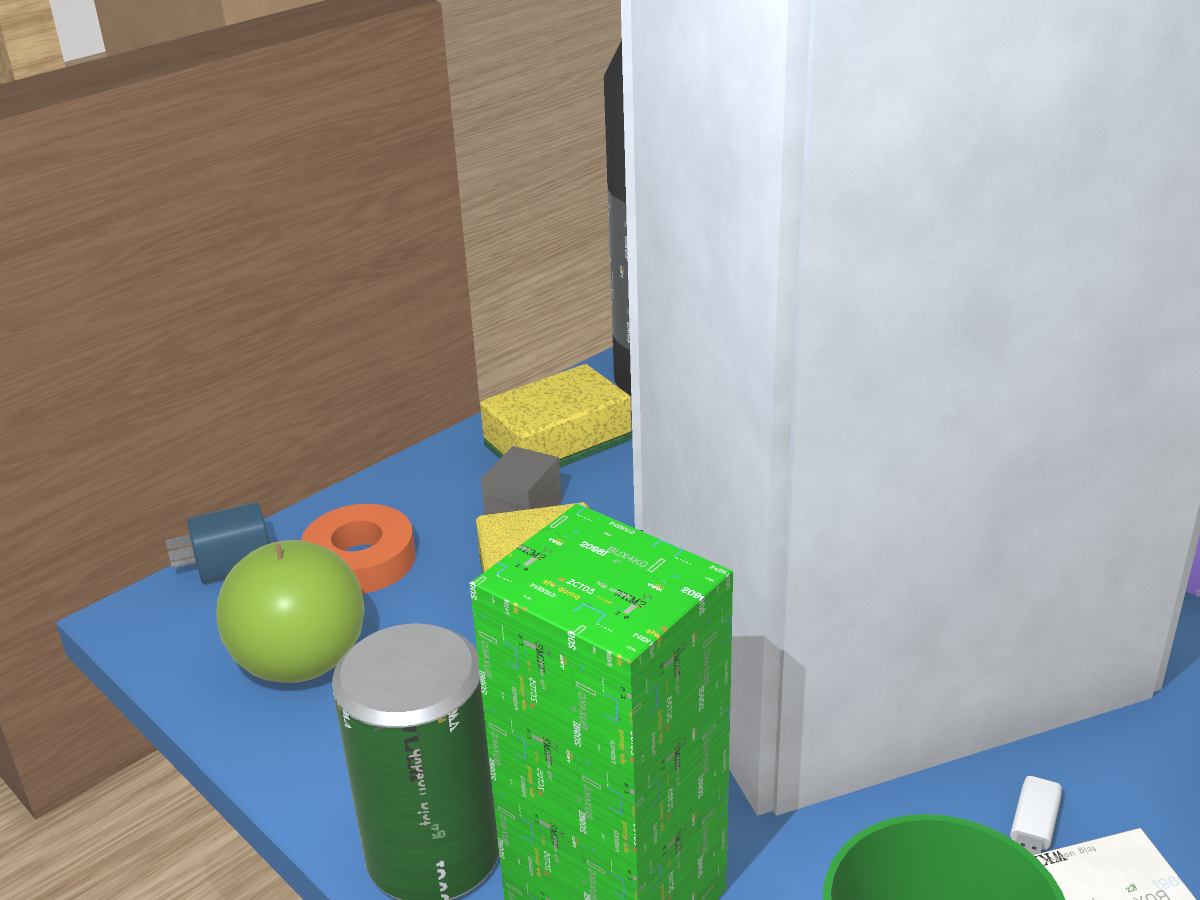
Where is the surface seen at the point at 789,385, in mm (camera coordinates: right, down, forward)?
(76, -26, 561)

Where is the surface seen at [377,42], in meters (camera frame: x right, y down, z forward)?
(-0.291, -0.533, 1.822)

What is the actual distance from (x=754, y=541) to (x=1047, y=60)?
0.23 m

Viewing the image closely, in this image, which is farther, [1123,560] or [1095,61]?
[1123,560]

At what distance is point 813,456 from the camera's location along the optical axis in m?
0.58

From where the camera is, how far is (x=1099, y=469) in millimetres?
646

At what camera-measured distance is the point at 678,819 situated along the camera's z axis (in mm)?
587

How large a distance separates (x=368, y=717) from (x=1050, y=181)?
35.6cm

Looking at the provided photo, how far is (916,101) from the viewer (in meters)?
0.51

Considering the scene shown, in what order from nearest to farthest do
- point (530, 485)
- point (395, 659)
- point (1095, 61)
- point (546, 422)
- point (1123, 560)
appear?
point (1095, 61), point (395, 659), point (1123, 560), point (530, 485), point (546, 422)

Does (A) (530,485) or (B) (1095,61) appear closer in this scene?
(B) (1095,61)

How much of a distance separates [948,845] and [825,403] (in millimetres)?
181

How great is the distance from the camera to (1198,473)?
2.204 feet

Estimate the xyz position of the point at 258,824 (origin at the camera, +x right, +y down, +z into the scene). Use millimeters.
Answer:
(-172, 189, 702)

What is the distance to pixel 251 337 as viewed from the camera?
1.86 metres

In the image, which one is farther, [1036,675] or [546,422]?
[546,422]

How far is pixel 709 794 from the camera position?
0.60m

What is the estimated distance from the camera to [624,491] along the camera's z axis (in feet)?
3.07

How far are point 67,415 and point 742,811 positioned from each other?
1.27 m

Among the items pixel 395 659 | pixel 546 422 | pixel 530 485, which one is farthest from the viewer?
pixel 546 422

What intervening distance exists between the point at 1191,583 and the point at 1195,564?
0.01 m

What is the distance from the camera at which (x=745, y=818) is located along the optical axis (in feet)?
2.27

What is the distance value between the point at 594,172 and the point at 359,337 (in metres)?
1.96
